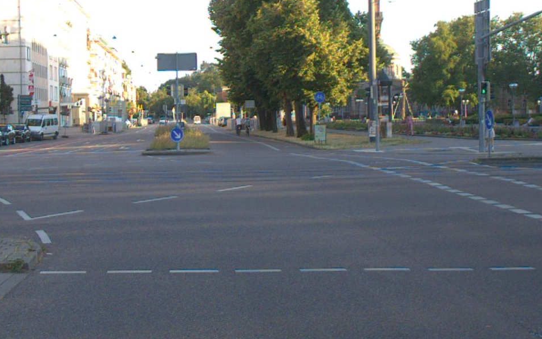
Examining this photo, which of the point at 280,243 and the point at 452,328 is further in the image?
the point at 280,243

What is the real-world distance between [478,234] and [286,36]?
48.0 m

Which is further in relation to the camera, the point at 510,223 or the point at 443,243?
the point at 510,223

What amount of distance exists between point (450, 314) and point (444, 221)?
22.6 ft

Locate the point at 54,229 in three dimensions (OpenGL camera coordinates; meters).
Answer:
(-3.17, -0.85, -13.37)

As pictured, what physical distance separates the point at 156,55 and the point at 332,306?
3857 centimetres

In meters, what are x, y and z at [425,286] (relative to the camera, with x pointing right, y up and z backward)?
(1.48, -1.07, -9.11)

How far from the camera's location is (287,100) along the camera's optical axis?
74.8 m

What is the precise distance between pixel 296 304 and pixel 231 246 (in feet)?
12.4

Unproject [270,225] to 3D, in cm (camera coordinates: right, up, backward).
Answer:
(-2, -80, -1394)

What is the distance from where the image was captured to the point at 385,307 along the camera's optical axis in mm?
8011

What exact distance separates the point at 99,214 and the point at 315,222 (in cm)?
370

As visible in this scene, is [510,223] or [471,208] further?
[471,208]

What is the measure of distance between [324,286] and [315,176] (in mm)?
14221

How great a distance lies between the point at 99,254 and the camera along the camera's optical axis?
1107 cm

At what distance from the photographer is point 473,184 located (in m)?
20.5

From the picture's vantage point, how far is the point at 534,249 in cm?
1171

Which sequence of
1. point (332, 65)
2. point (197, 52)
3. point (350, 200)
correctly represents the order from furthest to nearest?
point (332, 65), point (197, 52), point (350, 200)

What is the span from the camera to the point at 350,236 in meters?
12.8

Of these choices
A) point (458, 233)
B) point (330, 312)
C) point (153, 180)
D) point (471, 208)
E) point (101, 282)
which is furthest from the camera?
point (153, 180)

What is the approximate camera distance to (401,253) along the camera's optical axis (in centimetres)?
1126

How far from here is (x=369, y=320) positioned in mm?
7558

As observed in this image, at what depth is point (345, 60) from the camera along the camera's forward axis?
196 ft
